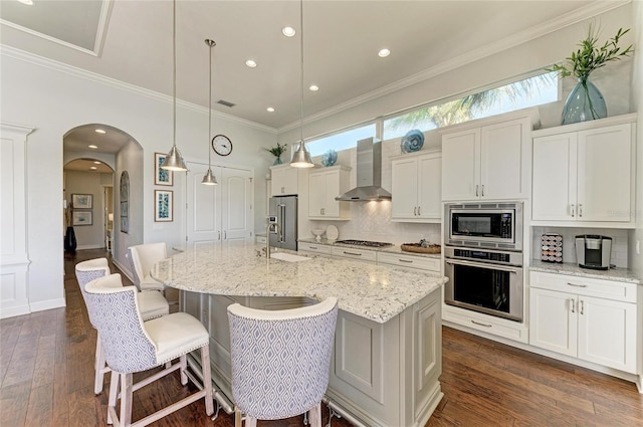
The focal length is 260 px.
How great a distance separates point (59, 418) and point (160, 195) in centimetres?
350

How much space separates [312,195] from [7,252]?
4.27m

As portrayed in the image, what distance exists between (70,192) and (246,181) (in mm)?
7831

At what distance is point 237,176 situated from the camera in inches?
220

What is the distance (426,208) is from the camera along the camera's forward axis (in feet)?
11.2

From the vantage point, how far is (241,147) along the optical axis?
5.62 metres

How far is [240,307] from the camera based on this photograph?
112cm

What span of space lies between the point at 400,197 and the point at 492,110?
1.56 metres

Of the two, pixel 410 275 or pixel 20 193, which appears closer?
pixel 410 275

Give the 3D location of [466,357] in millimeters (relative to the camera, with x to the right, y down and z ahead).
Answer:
(1393, 1378, 2457)

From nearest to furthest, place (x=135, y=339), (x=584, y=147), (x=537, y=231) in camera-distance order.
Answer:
(x=135, y=339) → (x=584, y=147) → (x=537, y=231)

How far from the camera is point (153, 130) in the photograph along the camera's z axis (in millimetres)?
4445

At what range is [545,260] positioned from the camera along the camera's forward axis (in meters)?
2.68

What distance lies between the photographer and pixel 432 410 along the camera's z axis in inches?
69.2

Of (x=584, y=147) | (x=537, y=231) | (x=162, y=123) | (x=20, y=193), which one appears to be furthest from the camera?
(x=162, y=123)

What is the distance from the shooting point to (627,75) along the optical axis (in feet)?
7.87

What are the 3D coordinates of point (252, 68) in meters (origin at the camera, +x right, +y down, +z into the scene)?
(-0.96, -2.02, 3.57)

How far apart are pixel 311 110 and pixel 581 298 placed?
4621mm

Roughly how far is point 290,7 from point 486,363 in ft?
12.6

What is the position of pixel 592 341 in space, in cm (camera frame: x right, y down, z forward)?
(230, 108, 217)

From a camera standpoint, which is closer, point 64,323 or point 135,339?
point 135,339

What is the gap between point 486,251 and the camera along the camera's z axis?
2756mm

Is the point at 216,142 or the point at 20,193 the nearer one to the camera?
the point at 20,193
